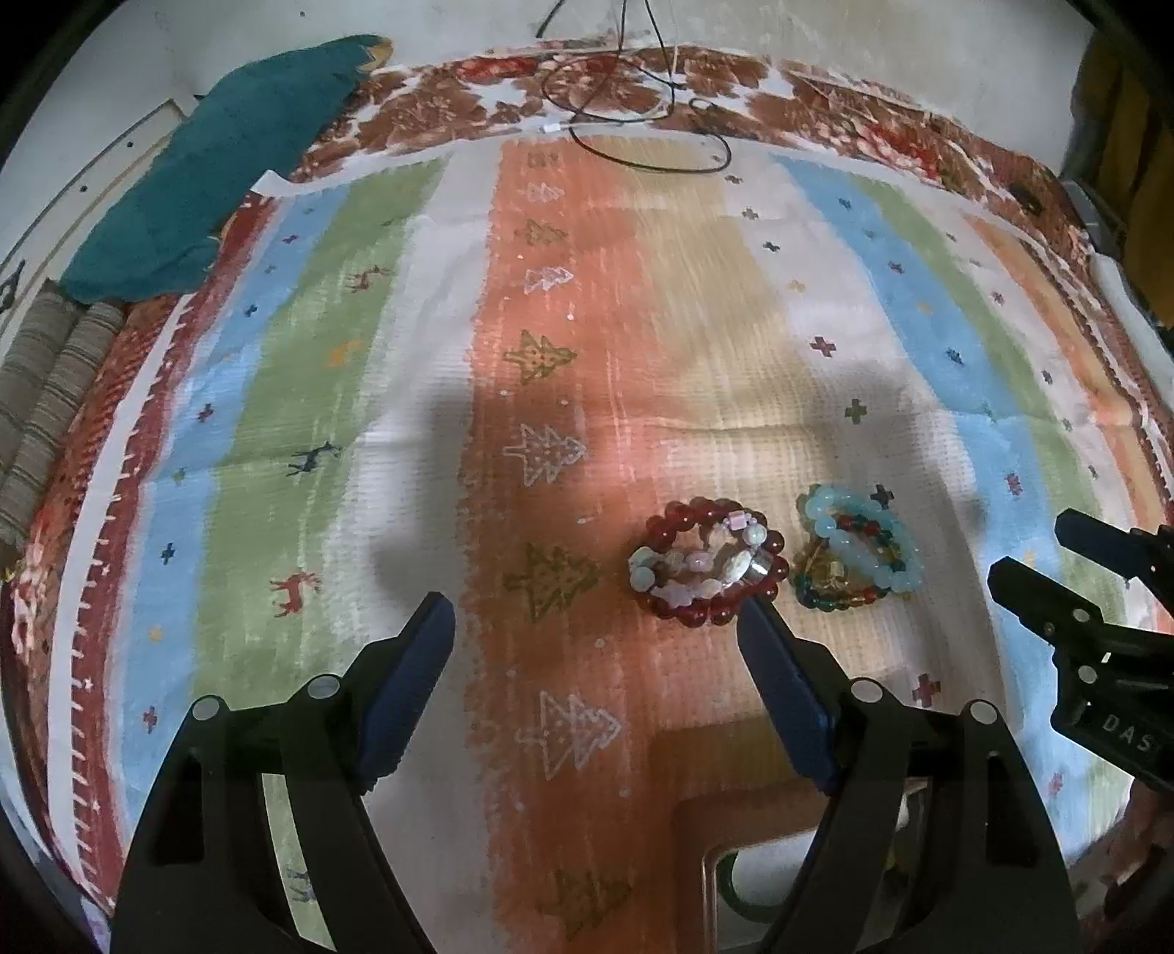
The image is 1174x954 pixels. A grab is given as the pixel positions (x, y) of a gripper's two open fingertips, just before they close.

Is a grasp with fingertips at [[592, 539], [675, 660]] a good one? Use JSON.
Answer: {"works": false, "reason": "slips"}

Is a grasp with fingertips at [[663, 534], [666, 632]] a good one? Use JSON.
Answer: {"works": true}

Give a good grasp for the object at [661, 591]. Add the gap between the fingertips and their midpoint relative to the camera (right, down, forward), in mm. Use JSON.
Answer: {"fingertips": [[616, 512], [694, 660]], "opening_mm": 77, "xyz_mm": [27, 45, 196]}

